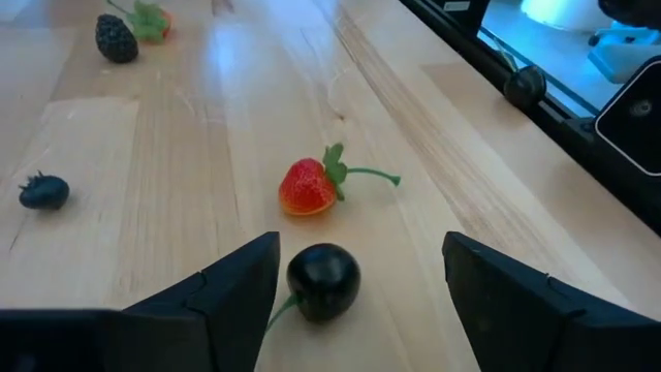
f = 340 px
To line the gripper up with the red strawberry near (311,191), it should move 0.019 m left and 0.007 m up.
The camera depth at the red strawberry near (311,191) is 0.139 m.
